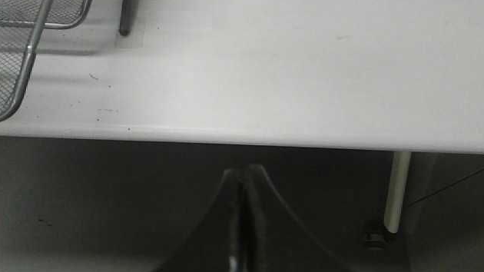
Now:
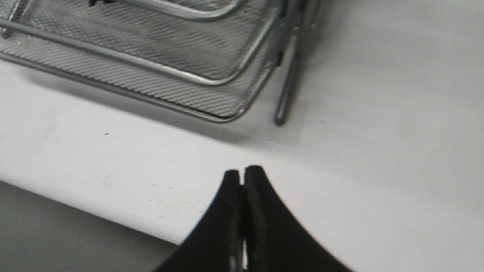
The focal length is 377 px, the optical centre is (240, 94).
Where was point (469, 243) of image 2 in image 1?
[266, 76]
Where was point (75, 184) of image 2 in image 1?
out of view
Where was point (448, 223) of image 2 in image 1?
[251, 69]
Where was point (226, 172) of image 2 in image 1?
[87, 75]
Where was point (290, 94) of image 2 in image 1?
[128, 13]
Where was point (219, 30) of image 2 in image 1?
out of view
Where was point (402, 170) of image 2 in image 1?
[217, 45]
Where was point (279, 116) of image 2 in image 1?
[121, 29]
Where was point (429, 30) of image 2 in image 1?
out of view
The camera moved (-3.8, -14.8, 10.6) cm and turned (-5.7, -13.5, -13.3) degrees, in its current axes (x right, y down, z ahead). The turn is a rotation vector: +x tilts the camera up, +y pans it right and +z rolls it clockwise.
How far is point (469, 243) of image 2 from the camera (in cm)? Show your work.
Match in image 1: (266, 76)
Lens distortion: small
Without the rotation = (266, 76) rotated by (5.7, 13.5, 13.3) degrees = (367, 54)
Shift in y = 54 - 243 = -189 px
Pixels from centre = 54 - 94 = -40 px
Depth = (focal length · move down - pixels from centre · move ahead) / shift = (377 · (-14.8) - (-40) · 10.6) / (-189) = (-5579.6 - (-424)) / (-189) = -5155.6 / (-189) = 27.3 cm
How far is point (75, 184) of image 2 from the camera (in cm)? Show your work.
Match in image 1: out of view, so can't triangulate
Depth ≈ 31.3 cm
